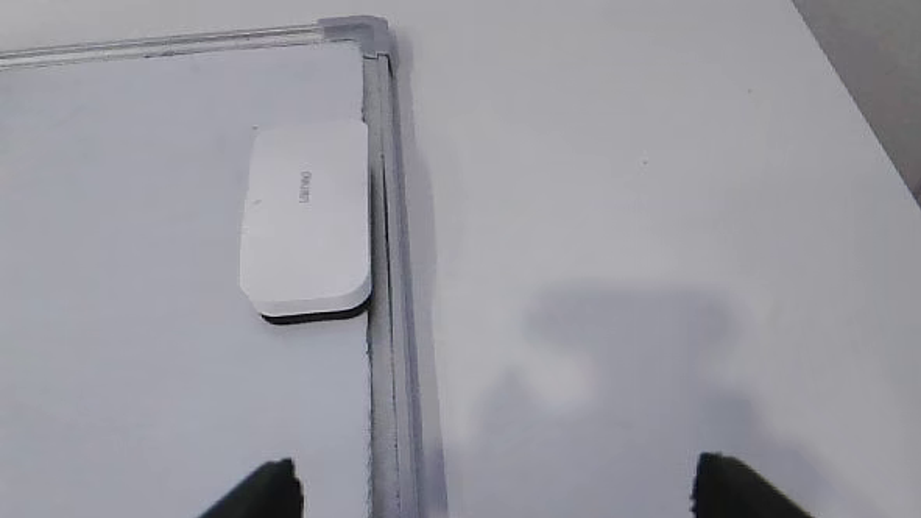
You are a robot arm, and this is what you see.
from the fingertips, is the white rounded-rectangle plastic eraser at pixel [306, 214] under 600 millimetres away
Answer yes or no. yes
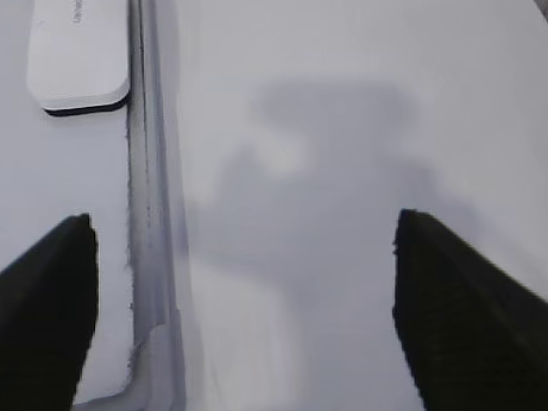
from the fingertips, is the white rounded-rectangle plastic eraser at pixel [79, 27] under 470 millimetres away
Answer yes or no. yes
